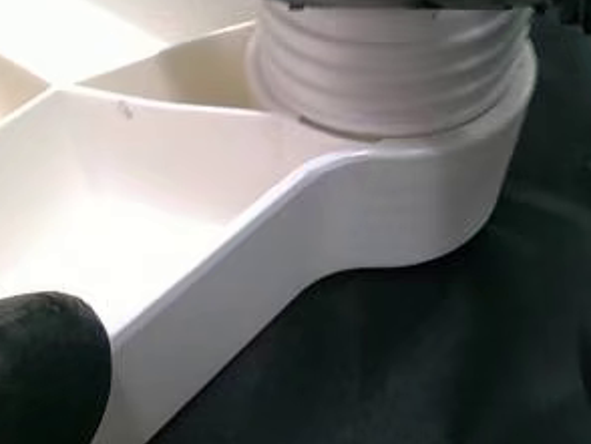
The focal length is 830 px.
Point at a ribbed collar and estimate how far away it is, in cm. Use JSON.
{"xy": [392, 67], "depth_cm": 13.7}
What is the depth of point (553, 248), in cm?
18.4
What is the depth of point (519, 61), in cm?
15.3
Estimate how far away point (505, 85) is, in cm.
15.0
